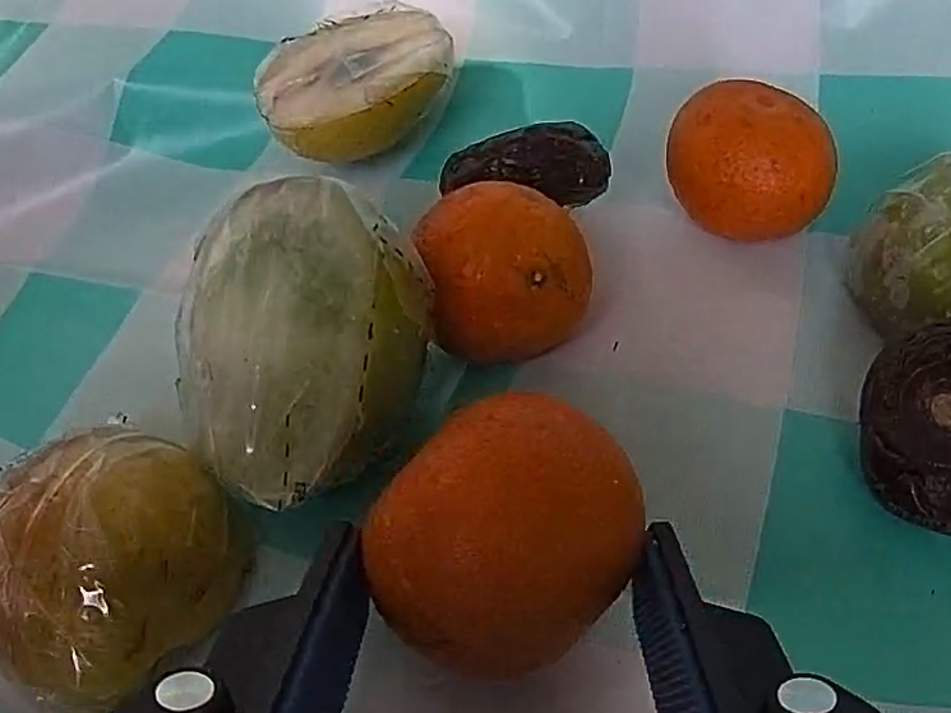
Operator: If a flash went off at the camera, which object would its light reach last, the dark wrinkled fruit at (558, 158) or the orange at (502, 538)?
[a] the dark wrinkled fruit [b] the orange
Robot: a
Operator: Would the dark wrinkled fruit at (558, 158) take up more of the picture if it were relocated to the orange at (502, 538)'s position?
[a] no [b] yes
Robot: b
Operator: Suppose the image is rotated 180 degrees. Which of the orange at (502, 538) or the dark wrinkled fruit at (558, 158) would end up nearer the bottom edge?
[a] the dark wrinkled fruit [b] the orange
Robot: a
